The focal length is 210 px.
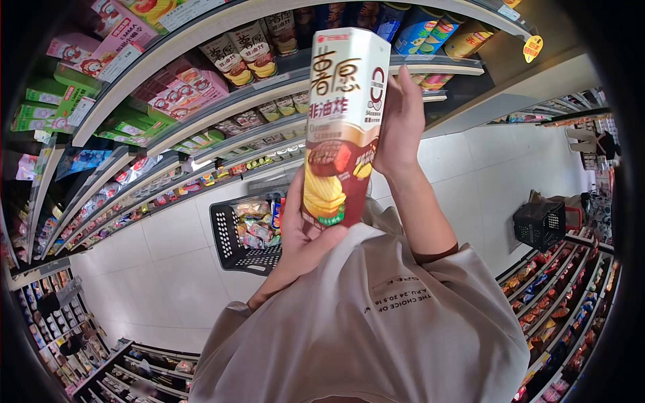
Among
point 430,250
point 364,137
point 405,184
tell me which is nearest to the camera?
point 364,137

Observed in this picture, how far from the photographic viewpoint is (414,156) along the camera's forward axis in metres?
0.183

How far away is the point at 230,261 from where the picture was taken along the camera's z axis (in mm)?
1086

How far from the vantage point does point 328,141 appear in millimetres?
179

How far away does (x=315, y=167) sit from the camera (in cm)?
20.2

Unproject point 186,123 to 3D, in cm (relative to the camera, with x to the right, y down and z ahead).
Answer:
(-35.7, -25.4, 47.2)

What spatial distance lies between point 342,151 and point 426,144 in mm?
1579

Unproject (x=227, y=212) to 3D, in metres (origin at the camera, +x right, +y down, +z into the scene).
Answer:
(-0.510, -0.001, 1.173)

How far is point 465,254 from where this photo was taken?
260 millimetres

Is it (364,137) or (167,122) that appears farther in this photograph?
(167,122)

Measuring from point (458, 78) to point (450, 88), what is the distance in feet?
0.252

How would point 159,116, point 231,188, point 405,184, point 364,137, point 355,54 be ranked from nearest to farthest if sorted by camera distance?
point 355,54, point 364,137, point 405,184, point 159,116, point 231,188

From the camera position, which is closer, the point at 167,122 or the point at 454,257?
the point at 454,257

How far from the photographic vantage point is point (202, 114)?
1.525 feet

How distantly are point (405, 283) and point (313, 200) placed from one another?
0.158 metres

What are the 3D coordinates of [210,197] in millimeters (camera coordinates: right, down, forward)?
(-797, -119, 1492)

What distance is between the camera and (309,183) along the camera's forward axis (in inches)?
8.60

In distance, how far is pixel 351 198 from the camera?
213 mm

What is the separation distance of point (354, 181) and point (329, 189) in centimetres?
2.6

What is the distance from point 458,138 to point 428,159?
35.7 cm

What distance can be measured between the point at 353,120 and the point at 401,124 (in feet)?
0.165

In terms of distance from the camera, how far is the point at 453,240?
28.8 cm

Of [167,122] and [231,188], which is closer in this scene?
[167,122]
